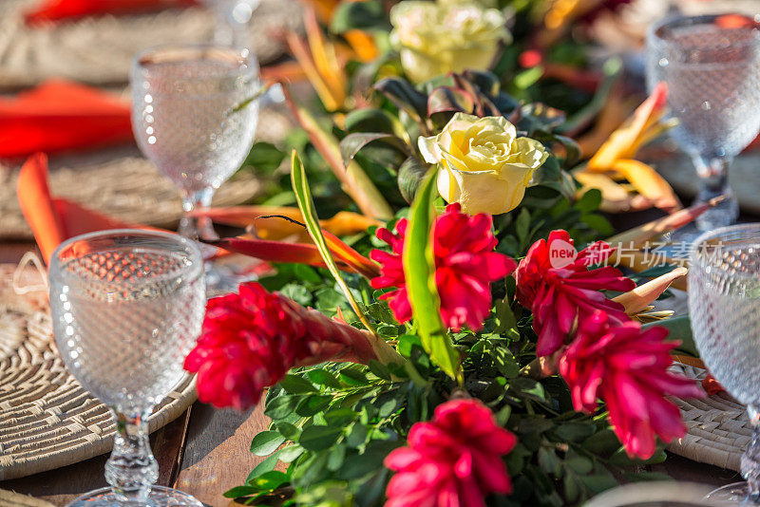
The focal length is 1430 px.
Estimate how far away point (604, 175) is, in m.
1.175
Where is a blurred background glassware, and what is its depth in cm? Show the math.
Pixel: (195, 119)
Opposite edges: (193, 46), (199, 236)
Apparent size = √((199 - 193)² + (236 - 46)²) = 190 px
True size ≈ 14.2 cm
Distance = focal length × true size / apparent size = 1430 × 14.2 / 190 = 106.9 cm
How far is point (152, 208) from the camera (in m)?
1.248
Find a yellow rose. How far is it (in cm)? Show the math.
Pixel: (483, 162)
Opposite edges: (417, 143), (531, 176)
Apparent size = √((531 - 417)² + (176 - 143)²) = 119 px
True size ≈ 7.3 cm
Distance = focal length × true size / apparent size = 1430 × 7.3 / 119 = 87.7 cm
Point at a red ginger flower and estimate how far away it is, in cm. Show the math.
Pixel: (264, 344)
Opposite edges: (184, 361), (363, 332)
Apparent size = √((363 - 184)² + (361 - 332)²) = 181 px
True size ≈ 9.6 cm
Distance = focal length × true size / apparent size = 1430 × 9.6 / 181 = 75.8 cm
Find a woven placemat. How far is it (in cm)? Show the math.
Pixel: (712, 426)
Opposite edges: (680, 364), (731, 469)
Apparent size = √((731 - 680)² + (469 - 364)²) = 117 px
True size ≈ 7.2 cm
Distance = focal length × true size / apparent size = 1430 × 7.2 / 117 = 88.0 cm
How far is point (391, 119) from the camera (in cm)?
105.3
